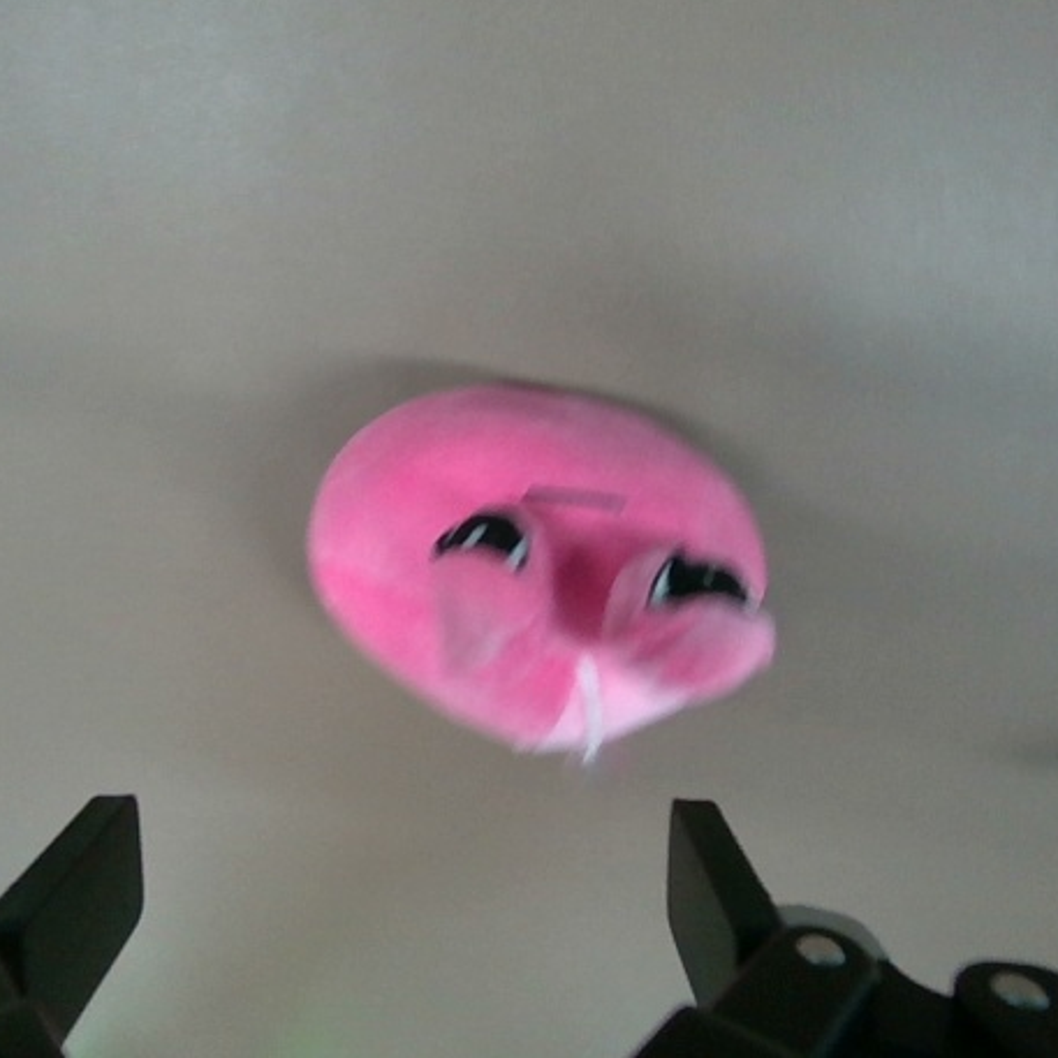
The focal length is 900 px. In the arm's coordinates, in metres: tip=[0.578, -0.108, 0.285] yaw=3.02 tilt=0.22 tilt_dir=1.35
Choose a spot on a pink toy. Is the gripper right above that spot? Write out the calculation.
Pink toy: at (529, 549)
Spot straight below the gripper: (440, 551)
Gap right in the picture ≈ 0.029 m
Gap up in the picture ≈ 0.012 m
Picture right, in the arm's axes = (cos(yaw), sin(yaw)) = (cos(3.02), sin(3.02)) = (-0.993, 0.121)
Picture up, in the arm's axes = (-sin(yaw), cos(yaw)) = (-0.121, -0.993)
Move = gap right * picture right + gap up * picture up = 0.029 * (-0.993, 0.121) + 0.012 * (-0.121, -0.993) = (-0.030, -0.008) m
Target = tip + move = (0.578, -0.108) + (-0.030, -0.008) = (0.548, -0.116) m
Length of the move = sqrt((-0.030)^2 + (-0.008)^2) = 0.031 m
Lined up (within 0.02 m)? 0.031 >= 0.02, so no
